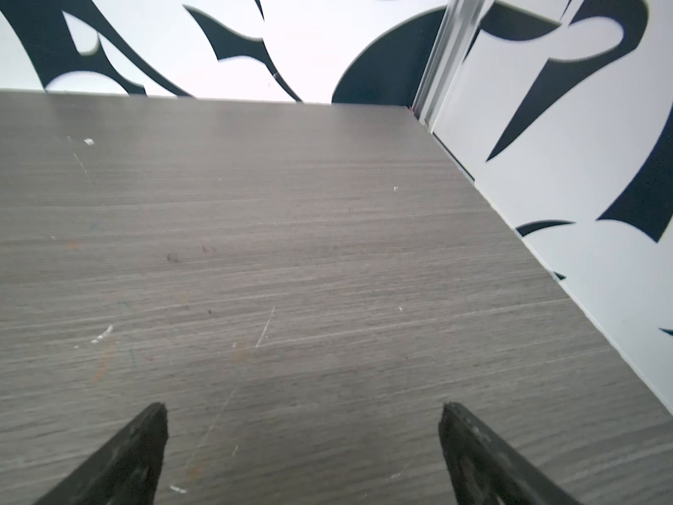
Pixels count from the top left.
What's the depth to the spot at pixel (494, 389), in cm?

Approximately 18.1 cm.

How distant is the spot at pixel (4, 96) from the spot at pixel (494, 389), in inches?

Around 21.2 in.

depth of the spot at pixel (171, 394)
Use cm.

I'd say 13.9 cm.

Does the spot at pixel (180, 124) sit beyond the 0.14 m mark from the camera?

Yes

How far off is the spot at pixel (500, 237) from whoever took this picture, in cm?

The camera is 27.8 cm from the spot at pixel (500, 237).

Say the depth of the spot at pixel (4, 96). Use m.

Looks like 0.280 m.

